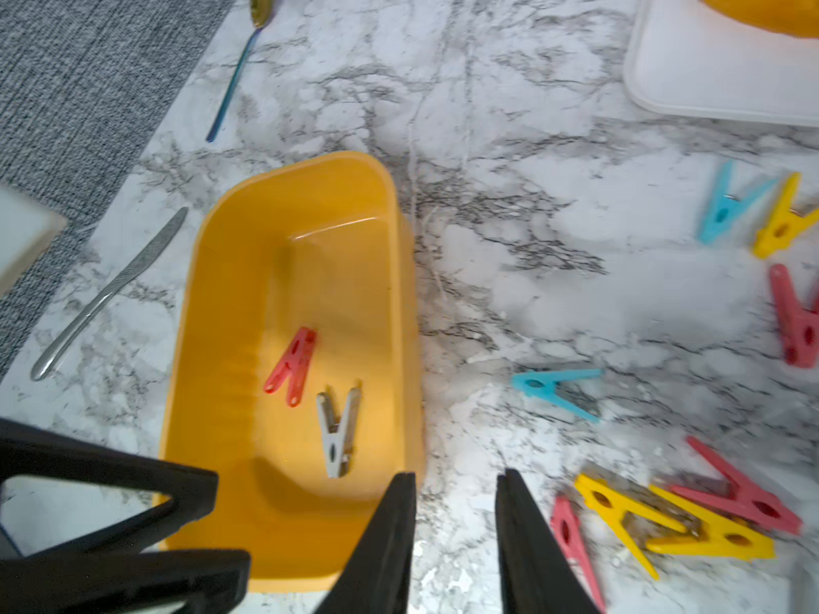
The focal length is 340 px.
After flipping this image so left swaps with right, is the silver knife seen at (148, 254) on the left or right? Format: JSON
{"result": "right"}
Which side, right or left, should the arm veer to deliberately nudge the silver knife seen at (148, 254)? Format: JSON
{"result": "left"}
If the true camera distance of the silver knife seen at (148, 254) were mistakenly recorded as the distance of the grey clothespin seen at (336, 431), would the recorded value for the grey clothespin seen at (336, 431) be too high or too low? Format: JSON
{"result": "too high"}
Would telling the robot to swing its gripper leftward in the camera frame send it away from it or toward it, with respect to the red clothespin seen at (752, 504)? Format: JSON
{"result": "away from it"}
